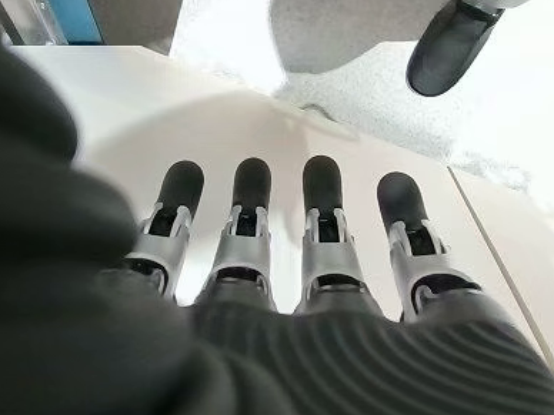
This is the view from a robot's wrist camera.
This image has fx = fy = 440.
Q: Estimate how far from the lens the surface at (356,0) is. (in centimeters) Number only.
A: 51.6
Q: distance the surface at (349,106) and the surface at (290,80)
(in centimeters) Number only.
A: 8.3
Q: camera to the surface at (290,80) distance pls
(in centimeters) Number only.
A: 57.7
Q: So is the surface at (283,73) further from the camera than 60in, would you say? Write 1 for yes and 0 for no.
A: 0
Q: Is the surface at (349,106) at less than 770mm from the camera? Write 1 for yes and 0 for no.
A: 1
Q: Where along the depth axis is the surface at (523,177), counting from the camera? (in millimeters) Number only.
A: 568
